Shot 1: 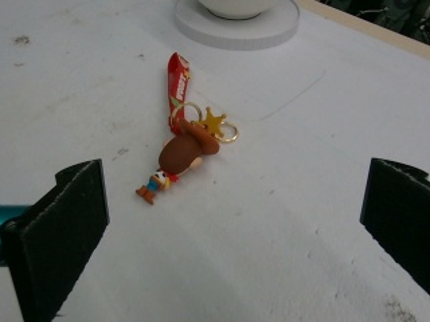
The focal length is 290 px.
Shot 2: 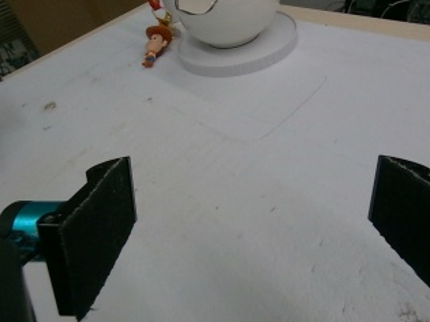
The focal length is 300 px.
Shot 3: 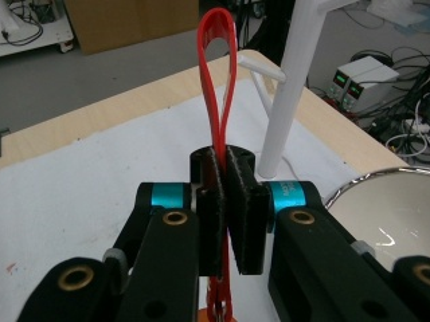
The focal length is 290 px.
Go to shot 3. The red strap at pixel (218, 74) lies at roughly 478 mm from the camera.
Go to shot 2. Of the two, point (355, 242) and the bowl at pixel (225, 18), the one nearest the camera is point (355, 242).
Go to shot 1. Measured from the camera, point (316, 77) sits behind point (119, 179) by 94 mm.
